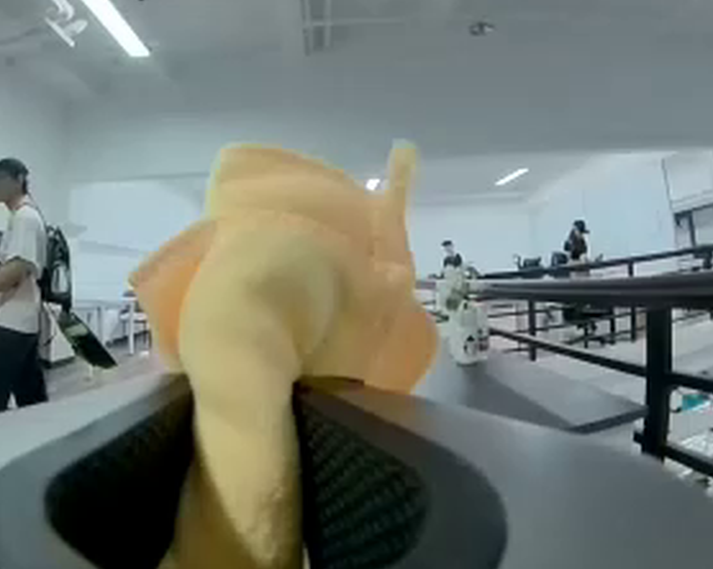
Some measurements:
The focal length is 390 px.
<question>What is the true 3D distance from the point at [114, 244] to the point at [427, 67] (meters)? Answer in a sentence.</question>
<answer>Between the point at [114, 244] and the point at [427, 67], the distance is 4.34 metres.</answer>
<question>depth of the point at [427, 67]
Use meters. Answer in a sentence.</question>
<answer>From the viewpoint of this photo, the point at [427, 67] is 3.52 metres away.</answer>
<question>How far is the point at [309, 106] from where the picture was taken (meters)? Answer in a sentence.</question>
<answer>Along the camera's viewing axis, the point at [309, 106] is 3.47 metres out.</answer>
<question>Find the real distance, not the image one, between the point at [201, 70] and the point at [32, 49]. Use meters. Answer in a sentence.</question>
<answer>The real-world distance between the point at [201, 70] and the point at [32, 49] is approximately 1.72 metres.</answer>
<question>Is the point at [32, 49] further back in the scene than the point at [201, 70]? Answer yes or no.</question>
<answer>no</answer>
<question>For this image, determine the depth of the point at [114, 244]. Use meters. Answer in a sentence.</question>
<answer>The camera's distance to the point at [114, 244] comes out to 4.37 metres.</answer>
<question>Please tell me the depth of the point at [129, 126] as seen from the camera. Use meters. Answer in a sentence.</question>
<answer>The camera's distance to the point at [129, 126] comes out to 3.31 metres.</answer>
